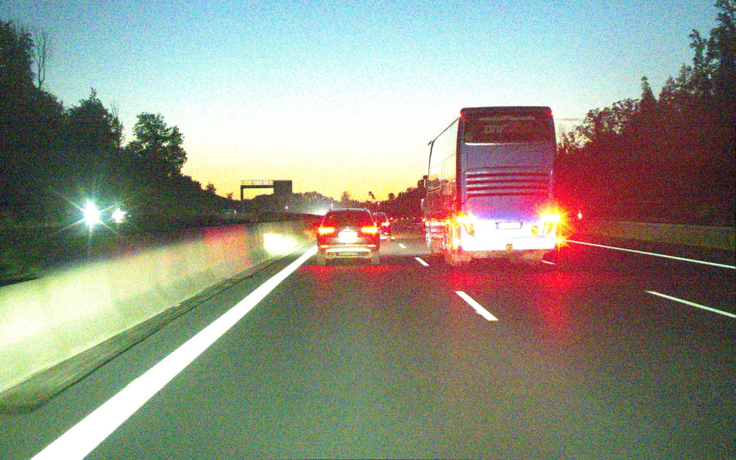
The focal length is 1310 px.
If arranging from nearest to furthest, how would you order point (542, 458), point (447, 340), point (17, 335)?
point (542, 458) → point (17, 335) → point (447, 340)

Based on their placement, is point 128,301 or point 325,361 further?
point 128,301

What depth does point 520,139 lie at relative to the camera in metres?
31.0

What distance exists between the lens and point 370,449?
843 cm

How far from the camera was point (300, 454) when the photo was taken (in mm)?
8357

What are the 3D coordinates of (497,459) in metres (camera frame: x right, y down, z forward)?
(0.82, 1.44, 8.16)

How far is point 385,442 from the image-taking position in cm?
888

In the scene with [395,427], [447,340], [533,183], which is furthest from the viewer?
[533,183]

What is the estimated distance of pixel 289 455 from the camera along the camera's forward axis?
324 inches

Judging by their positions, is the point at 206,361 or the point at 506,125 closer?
the point at 206,361

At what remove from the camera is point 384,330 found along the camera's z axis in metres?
16.7

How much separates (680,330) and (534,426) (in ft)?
24.9

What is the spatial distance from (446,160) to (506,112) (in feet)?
31.1

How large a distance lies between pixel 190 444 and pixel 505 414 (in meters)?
2.64

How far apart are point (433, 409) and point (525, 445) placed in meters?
1.59

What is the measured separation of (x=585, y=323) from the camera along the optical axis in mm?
17561

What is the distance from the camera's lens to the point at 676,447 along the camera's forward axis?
8626mm

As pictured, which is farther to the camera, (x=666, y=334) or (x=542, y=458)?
(x=666, y=334)

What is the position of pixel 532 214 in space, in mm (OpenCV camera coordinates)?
(3944, -258, 31048)

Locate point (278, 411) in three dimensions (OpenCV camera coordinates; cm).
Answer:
(-66, 140, 995)

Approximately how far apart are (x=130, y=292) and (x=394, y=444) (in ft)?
31.3

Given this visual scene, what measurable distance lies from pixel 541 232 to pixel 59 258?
1623 centimetres

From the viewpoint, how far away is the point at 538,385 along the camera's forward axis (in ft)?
37.2
